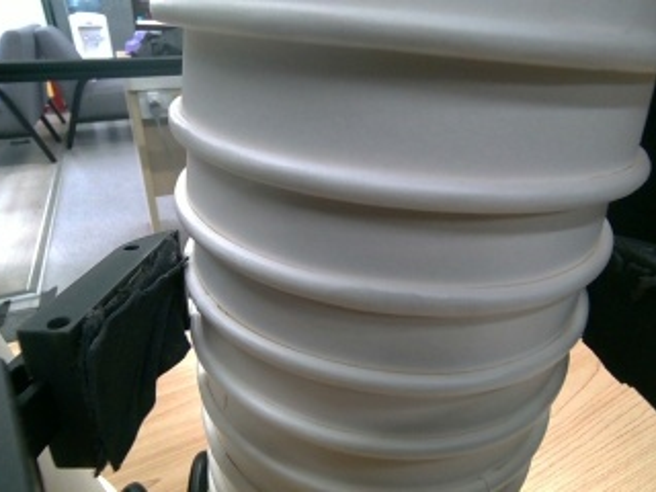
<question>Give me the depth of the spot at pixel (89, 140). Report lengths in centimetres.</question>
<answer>I'd estimate 334.2 cm.</answer>
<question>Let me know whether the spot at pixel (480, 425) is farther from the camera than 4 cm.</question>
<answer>Yes.</answer>
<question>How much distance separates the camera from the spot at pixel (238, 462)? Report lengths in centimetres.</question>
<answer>Its depth is about 7.9 cm.</answer>
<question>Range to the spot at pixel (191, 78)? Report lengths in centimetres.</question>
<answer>That's 5.8 cm.</answer>
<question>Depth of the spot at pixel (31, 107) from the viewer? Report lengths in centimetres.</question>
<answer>It's roughly 286.6 cm from the lens.</answer>
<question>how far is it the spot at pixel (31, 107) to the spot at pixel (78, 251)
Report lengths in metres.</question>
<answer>I'd say 1.599 m.</answer>
